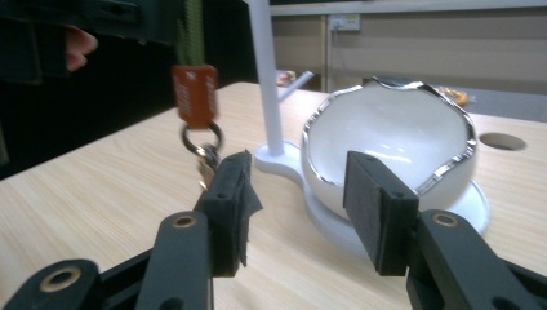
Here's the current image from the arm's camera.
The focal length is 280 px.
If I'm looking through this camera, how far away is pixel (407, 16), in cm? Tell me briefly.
Looking through the camera, pixel (407, 16) is about 135.5 centimeters away.
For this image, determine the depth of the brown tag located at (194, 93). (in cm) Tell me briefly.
The brown tag located at (194, 93) has a depth from the camera of 15.9 centimeters.
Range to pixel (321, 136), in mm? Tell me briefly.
From where the picture was taken, pixel (321, 136) is about 259 millimeters away.
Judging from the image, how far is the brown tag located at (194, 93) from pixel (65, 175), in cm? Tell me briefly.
Straight-line distance, the brown tag located at (194, 93) to pixel (65, 175): 33.7 centimeters.
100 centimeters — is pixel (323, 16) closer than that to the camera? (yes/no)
no
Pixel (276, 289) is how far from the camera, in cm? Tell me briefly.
From the viewpoint of this photo, pixel (276, 289) is 21.1 centimeters away.
